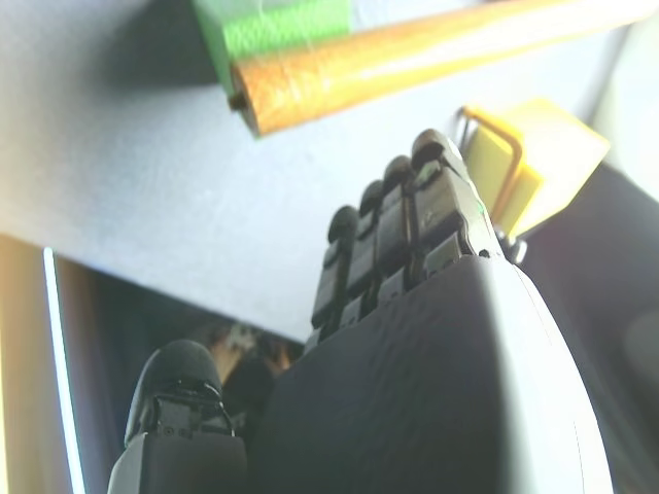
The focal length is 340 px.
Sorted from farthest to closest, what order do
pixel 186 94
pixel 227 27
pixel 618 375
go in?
pixel 618 375 → pixel 186 94 → pixel 227 27

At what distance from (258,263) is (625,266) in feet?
1.78

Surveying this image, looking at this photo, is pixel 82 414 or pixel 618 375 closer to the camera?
pixel 82 414

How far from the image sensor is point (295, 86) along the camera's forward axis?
132mm

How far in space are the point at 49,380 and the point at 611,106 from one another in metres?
0.73

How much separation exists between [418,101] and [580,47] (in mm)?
200

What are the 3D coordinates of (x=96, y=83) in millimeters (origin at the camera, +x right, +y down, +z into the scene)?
(-130, -91, 169)

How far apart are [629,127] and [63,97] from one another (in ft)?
1.84

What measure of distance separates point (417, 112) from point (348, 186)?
0.09 meters

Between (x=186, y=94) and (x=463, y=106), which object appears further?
(x=463, y=106)

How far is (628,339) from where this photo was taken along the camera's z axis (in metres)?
0.54

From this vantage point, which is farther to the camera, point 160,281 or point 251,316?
point 251,316

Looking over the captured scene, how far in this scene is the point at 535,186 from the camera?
0.31 m

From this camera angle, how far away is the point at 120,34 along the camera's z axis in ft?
0.52

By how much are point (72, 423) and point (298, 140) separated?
0.38m

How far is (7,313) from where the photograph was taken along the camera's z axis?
1.146 feet

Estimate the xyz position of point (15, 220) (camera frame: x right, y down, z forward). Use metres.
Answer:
(-0.198, -0.025, 0.195)

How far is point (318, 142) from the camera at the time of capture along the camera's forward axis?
264mm

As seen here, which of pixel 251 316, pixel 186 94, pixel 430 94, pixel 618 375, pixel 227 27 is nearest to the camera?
pixel 227 27

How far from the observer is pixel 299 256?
0.36 m

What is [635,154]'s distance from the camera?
1.410ft

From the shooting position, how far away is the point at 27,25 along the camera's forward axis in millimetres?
140

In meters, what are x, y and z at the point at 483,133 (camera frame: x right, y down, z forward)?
(0.128, -0.126, 0.331)
